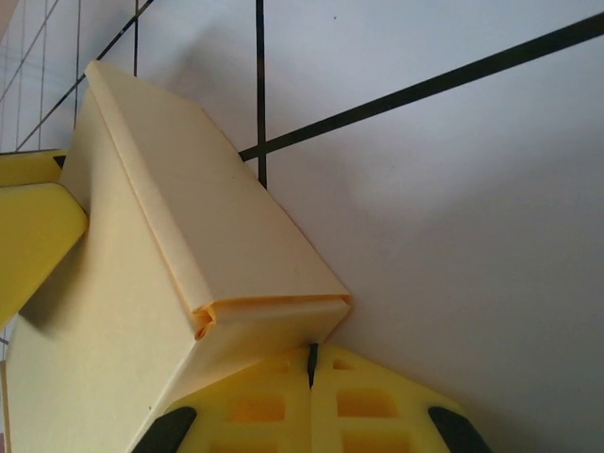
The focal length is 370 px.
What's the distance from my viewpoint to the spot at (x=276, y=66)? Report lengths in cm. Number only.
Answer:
11.7
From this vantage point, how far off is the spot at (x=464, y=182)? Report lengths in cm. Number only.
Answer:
7.5
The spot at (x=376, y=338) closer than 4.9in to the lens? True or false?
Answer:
True.
